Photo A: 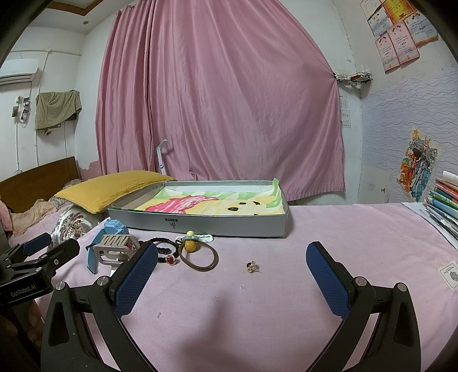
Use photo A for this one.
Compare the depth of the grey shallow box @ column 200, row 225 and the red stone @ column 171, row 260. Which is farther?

the grey shallow box

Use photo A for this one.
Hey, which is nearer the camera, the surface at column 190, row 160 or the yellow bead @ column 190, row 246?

the yellow bead @ column 190, row 246

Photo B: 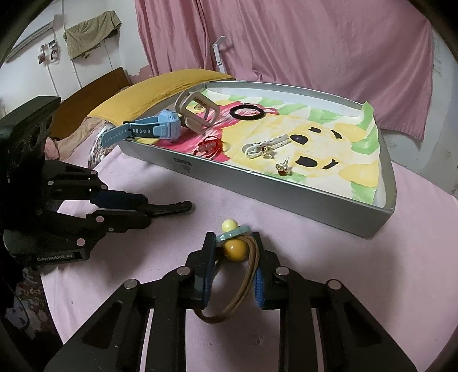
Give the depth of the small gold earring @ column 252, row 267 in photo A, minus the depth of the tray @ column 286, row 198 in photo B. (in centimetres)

7.6 cm

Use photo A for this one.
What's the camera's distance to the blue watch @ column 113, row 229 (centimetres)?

roughly 23.4 cm

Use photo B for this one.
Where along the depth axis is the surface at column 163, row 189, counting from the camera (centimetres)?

roughly 17.3 cm

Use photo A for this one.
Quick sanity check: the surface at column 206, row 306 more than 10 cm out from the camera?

yep

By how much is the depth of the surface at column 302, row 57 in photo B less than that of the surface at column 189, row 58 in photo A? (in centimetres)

35.1 cm

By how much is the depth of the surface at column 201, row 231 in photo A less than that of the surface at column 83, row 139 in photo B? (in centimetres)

106.4 cm

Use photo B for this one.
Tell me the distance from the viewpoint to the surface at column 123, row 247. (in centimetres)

roughly 13.4 cm

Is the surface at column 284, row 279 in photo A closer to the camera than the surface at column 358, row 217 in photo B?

nope

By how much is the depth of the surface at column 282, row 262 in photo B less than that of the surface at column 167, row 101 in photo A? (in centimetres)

122.1 cm

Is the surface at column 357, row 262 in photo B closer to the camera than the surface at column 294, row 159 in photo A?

yep

